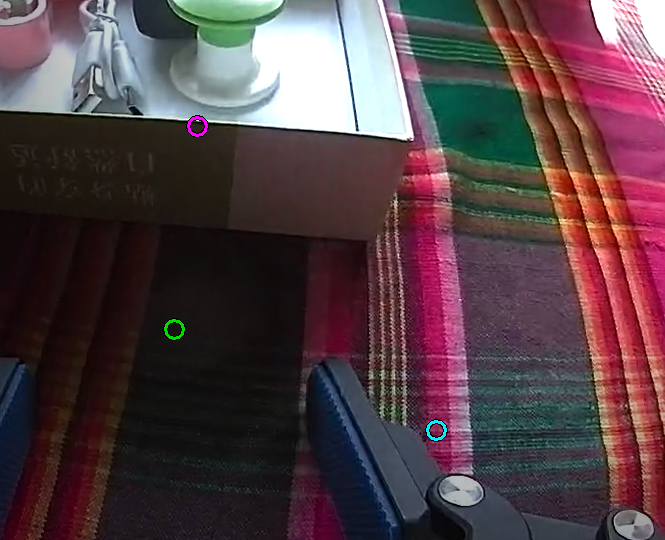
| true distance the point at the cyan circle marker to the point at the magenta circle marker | 3.3 in |
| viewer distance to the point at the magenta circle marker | 4.7 in |
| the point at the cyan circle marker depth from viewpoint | 5.2 in |
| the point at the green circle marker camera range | 5.3 in |
